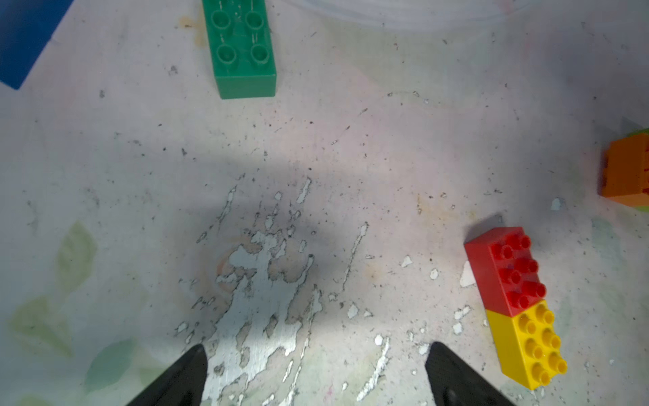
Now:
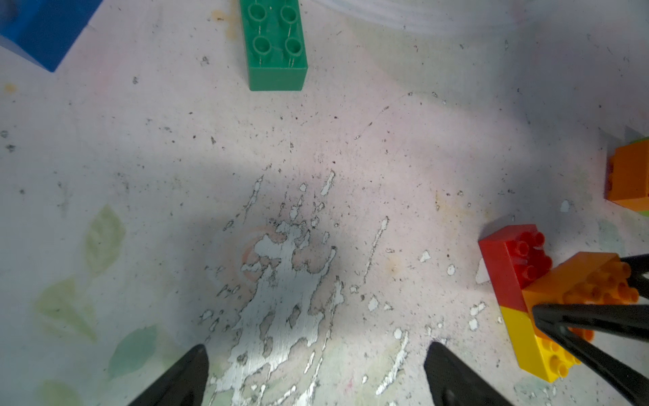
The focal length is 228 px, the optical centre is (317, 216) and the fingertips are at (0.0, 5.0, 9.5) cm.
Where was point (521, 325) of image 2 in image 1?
[505, 330]
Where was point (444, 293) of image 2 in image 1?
[427, 298]
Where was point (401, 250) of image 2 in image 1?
[381, 255]
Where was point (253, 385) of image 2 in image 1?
[230, 395]
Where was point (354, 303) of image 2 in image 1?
[333, 311]
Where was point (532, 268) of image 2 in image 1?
[517, 273]
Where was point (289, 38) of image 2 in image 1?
[254, 44]
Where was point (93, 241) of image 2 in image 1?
[65, 258]
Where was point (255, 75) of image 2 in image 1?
[223, 84]
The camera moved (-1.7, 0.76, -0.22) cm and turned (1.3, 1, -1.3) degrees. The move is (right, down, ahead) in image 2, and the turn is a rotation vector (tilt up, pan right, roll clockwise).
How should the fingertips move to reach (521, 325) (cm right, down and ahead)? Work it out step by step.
Same point in image 1: (505, 330)
Lens distortion: small
Corrected for the turn = (505, 330) rotated by (-1.3, -1, 1.3) degrees = (498, 339)
Parallax in x = 498 - 521 = -23 px
Pixels from centre = 498 - 317 = 181 px
Depth = (focal length * move right - pixels from centre * move ahead) / parallax = (228 * (-1.7) - 181 * (-0.22)) / (-23) = (-387.6 - (-39.82)) / (-23) = -347.78 / (-23) = 15.1 cm
Right of the camera ~ 13.6 cm
Down from the camera ~ 6.7 cm
Offset = (right, down, depth) - fingertips = (13.6, 6.7, 15.1) - (0.0, 5.0, 9.5) = (13.6, 1.7, 5.6) cm
Between the fingers? no
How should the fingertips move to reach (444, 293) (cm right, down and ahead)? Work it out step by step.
Same point in image 1: (427, 298)
Lens distortion: small
Corrected for the turn = (427, 298) rotated by (-1.3, -1, 1.3) degrees = (421, 306)
Parallax in x = 421 - 444 = -23 px
Pixels from centre = 421 - 317 = 104 px
Depth = (focal length * move right - pixels from centre * move ahead) / parallax = (228 * (-1.7) - 104 * (-0.22)) / (-23) = (-387.6 - (-22.88)) / (-23) = -364.72 / (-23) = 15.9 cm
Right of the camera ~ 8.9 cm
Down from the camera ~ 5.0 cm
Offset = (right, down, depth) - fingertips = (8.9, 5.0, 15.9) - (0.0, 5.0, 9.5) = (8.9, 0.0, 6.4) cm
Between the fingers? no
